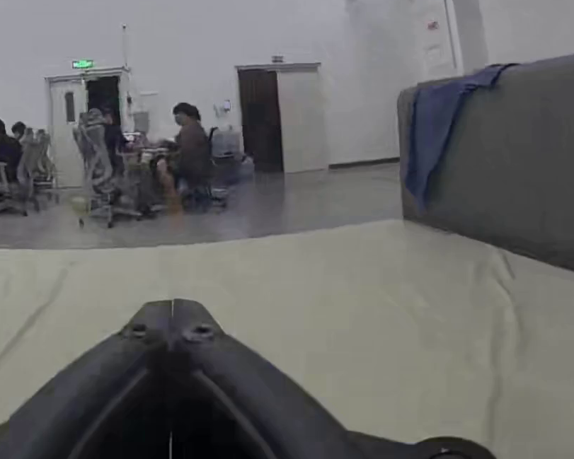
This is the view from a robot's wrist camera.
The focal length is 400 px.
distance from camera to the surface at (473, 402) (meters) = 0.549
Euclidean the surface at (161, 281)–the surface at (3, 346) (meters) = 0.482
dist the surface at (29, 49) to the surface at (429, 307) (meters) = 7.519
more distant: the surface at (429, 307) or the surface at (161, 281) = surface at (161, 281)
the surface at (3, 346) depth (from camera) (meters) = 0.639
the surface at (473, 402) distance from the surface at (138, 147) (meters) = 4.215
farther of the surface at (138, 147) and the surface at (418, 88) = surface at (138, 147)
